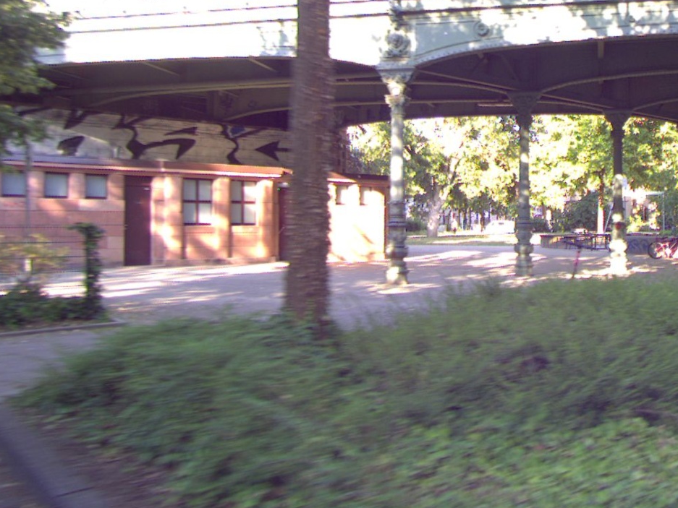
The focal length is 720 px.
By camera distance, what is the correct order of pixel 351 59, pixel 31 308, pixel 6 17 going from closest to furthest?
pixel 6 17, pixel 31 308, pixel 351 59

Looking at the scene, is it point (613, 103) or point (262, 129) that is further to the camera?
point (262, 129)

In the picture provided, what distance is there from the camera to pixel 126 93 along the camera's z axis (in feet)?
73.2

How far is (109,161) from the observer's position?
19.8 m

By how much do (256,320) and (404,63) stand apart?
11221mm

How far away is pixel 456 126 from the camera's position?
59.1m

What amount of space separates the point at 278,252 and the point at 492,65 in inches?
340

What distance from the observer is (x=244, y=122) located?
28.5m

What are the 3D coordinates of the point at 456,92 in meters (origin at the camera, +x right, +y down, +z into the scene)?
(3.70, -4.90, 22.19)

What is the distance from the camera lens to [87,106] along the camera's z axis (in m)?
23.0

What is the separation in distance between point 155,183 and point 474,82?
907cm

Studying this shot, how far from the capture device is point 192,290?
14.5 m

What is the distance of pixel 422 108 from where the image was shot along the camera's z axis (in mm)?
26023

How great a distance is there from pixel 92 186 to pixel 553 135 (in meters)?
40.7

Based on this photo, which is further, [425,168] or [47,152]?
[425,168]

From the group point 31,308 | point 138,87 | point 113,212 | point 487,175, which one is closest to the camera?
point 31,308

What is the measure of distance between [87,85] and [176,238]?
552 centimetres

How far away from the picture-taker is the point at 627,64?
56.4 ft

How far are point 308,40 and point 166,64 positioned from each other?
16560 mm

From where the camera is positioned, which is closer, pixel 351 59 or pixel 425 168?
pixel 351 59

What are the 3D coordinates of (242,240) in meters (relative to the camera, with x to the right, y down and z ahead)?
(-2.74, -0.41, 21.84)

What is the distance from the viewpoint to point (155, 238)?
20667 mm

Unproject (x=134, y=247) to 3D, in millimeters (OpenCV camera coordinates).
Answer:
(-5419, -200, 20650)
